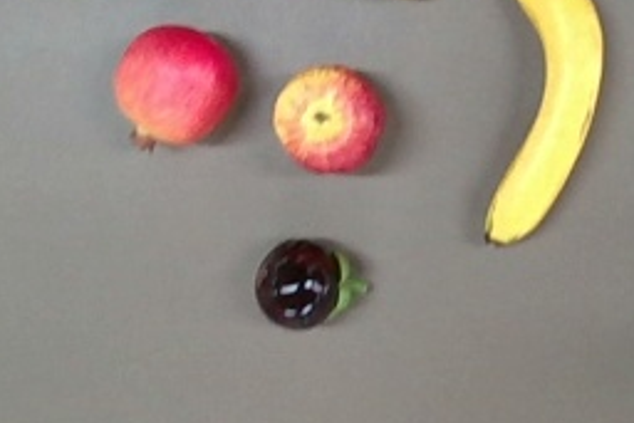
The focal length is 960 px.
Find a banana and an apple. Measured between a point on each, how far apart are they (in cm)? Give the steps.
Banana: pixel (553, 1), depth ~ 59.9 cm
Apple: pixel (328, 107), depth ~ 60.5 cm
Offset across the image ~ 15.5 cm
Depth offset = 60.5 - 59.9 = 0.6 cm
Total distance = sqrt(offset across the image**2 + depth offset**2) = sqrt(15.5**2 + 0.6**2) = 15.5 cm
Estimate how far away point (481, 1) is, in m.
0.64
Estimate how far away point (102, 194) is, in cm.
70.0
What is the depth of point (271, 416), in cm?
70.0
